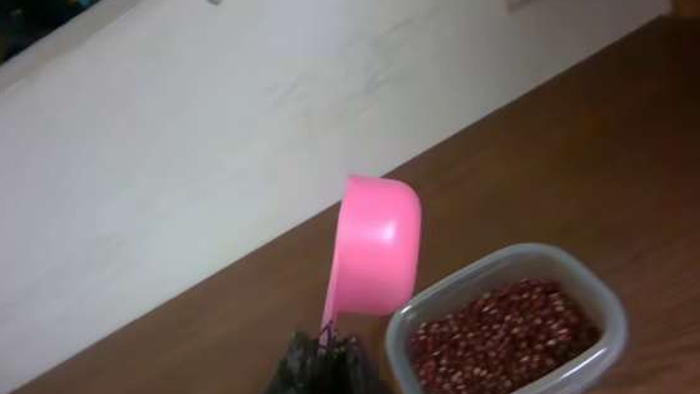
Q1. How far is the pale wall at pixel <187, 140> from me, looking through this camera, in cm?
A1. 55.3

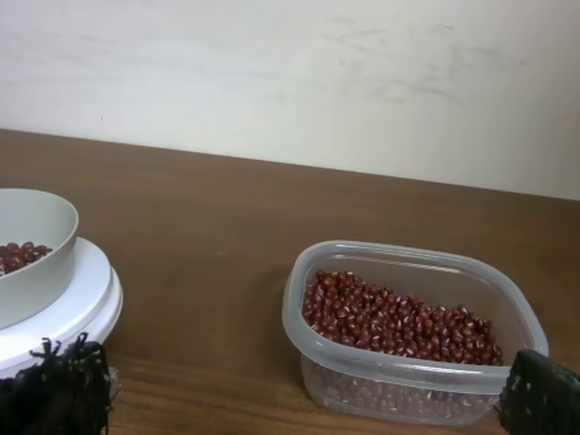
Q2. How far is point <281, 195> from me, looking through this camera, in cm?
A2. 53.6

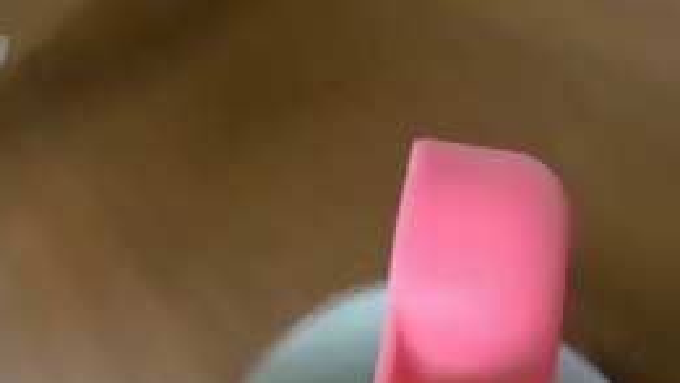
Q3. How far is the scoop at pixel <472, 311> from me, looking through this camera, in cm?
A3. 10.7

